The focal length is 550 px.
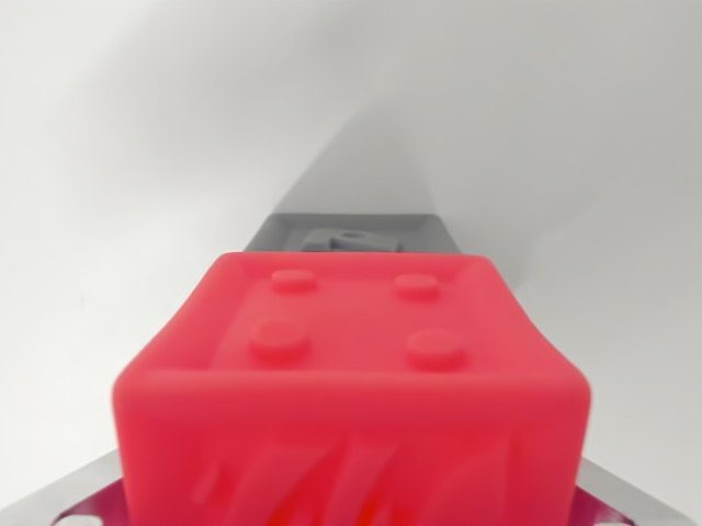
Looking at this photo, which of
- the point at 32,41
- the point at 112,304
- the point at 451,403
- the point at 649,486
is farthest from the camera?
the point at 649,486

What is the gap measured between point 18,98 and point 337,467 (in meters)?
0.16

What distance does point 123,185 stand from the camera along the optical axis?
172 mm

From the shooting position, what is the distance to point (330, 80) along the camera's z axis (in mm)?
162

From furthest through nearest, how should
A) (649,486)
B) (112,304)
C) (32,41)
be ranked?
(649,486) → (112,304) → (32,41)

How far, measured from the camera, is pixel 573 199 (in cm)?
17.2

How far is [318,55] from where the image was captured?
16.0cm

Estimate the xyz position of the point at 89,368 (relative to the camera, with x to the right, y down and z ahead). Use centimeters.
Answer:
(-9.3, 3.5, 19.1)

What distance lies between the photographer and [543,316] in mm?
184

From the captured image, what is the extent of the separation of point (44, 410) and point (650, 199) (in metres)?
0.21

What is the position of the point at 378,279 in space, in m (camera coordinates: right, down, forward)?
(0.003, 0.003, 0.097)

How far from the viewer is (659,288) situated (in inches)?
7.12

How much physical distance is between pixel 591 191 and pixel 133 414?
0.491 ft

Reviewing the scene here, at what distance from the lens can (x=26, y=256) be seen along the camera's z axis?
17.9 centimetres

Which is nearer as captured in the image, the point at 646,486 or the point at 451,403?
the point at 451,403

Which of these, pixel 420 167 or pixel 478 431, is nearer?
pixel 478 431

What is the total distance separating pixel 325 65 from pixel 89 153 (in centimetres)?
7.6

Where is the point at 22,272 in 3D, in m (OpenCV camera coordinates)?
(-0.109, 0.002, 0.180)

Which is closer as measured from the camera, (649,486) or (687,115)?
(687,115)

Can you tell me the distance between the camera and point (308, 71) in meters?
0.16

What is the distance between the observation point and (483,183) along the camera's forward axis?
17.1 centimetres

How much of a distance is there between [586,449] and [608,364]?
3.4cm
